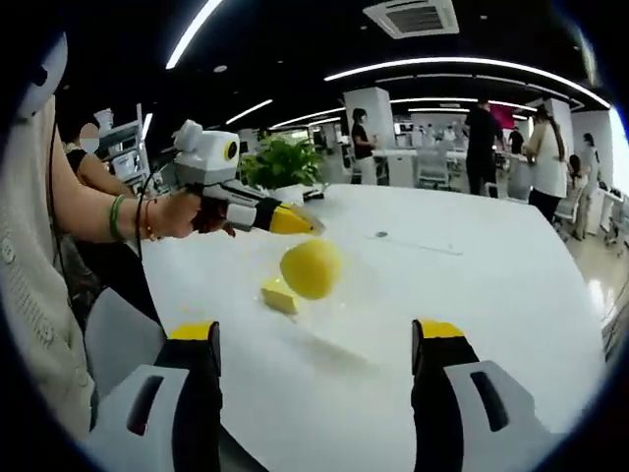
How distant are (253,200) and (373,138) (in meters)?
5.392

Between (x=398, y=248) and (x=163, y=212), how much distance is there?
0.522 meters

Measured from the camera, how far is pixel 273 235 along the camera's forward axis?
72.3cm

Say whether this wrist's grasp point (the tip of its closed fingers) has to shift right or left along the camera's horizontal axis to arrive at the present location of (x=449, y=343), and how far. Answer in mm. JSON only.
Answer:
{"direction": "right", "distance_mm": 50}

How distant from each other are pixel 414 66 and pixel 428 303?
5250 millimetres

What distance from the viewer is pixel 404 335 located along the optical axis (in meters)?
0.279

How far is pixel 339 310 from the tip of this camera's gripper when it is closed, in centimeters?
25.3

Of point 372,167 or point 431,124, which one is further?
point 431,124

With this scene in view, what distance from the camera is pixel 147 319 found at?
32.0 centimetres

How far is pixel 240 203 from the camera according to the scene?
0.692 ft

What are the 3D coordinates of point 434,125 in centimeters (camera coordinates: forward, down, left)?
(448.8, -295.6, -327.8)

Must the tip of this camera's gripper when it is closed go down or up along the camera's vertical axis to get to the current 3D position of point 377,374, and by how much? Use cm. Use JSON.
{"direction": "down", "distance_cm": 14.1}

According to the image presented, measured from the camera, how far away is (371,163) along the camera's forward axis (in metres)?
2.933

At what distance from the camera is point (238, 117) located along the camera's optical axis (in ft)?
16.111

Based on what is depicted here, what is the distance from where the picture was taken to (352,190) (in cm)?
113.4

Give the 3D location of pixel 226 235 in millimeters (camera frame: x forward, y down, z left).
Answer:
(798, 12, 367)

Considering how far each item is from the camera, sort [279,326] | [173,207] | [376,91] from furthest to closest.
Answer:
[376,91]
[279,326]
[173,207]

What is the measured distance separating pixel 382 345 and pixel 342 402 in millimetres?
110

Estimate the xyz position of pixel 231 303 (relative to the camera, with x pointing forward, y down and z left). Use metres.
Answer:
(0.416, 0.157, 0.188)

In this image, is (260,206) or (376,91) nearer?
(260,206)

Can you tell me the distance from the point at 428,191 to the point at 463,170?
8.050 ft

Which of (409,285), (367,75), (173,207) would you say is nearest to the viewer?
(173,207)

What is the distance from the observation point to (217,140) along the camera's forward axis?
0.196 metres

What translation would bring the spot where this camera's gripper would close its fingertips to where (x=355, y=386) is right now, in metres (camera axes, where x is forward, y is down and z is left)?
(0.091, 0.151, -0.041)

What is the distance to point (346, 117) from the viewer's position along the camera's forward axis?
194.65 inches

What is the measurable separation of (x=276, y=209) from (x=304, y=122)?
225.31 inches

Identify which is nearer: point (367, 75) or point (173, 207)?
point (173, 207)
